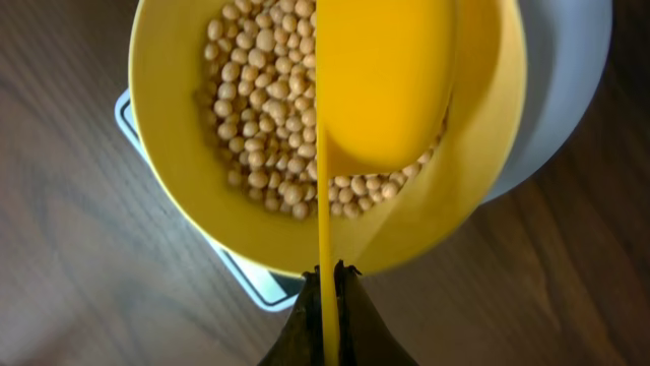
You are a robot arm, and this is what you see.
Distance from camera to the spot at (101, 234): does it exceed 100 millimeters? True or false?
True
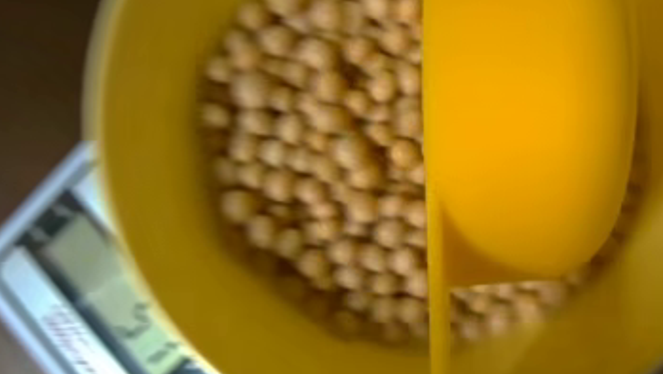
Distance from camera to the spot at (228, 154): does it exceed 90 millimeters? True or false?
True
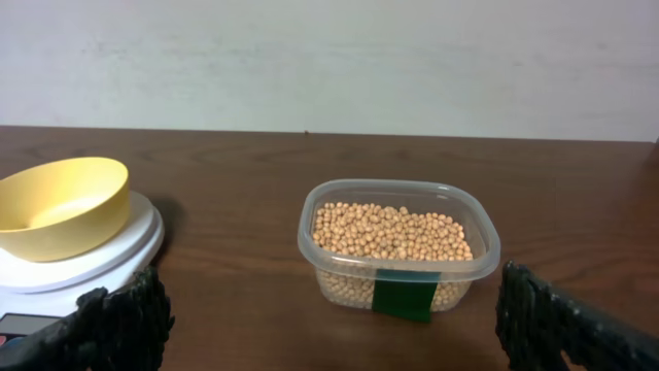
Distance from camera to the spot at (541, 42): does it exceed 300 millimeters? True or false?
True
